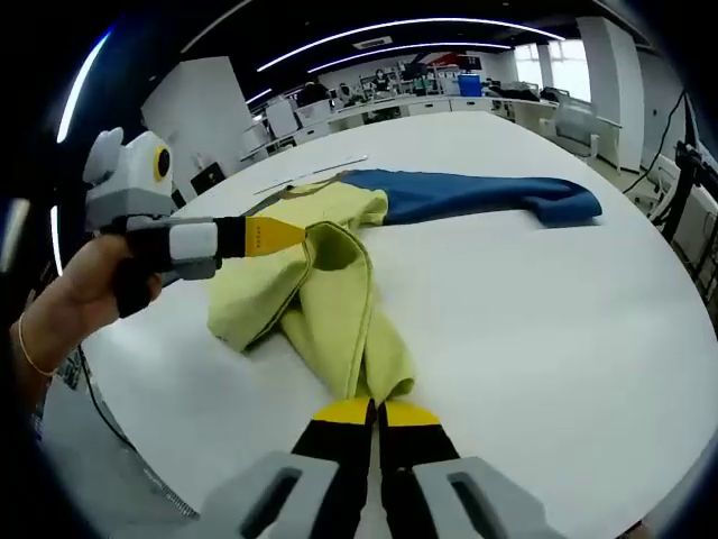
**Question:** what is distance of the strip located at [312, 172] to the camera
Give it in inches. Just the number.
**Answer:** 18.7

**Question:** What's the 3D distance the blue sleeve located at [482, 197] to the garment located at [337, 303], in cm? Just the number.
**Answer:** 18.9

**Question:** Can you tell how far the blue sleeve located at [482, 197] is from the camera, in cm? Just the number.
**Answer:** 21.9

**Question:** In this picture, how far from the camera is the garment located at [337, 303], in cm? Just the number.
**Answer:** 15.3

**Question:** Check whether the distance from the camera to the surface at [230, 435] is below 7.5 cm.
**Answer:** No

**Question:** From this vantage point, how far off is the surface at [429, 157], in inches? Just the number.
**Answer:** 14.5

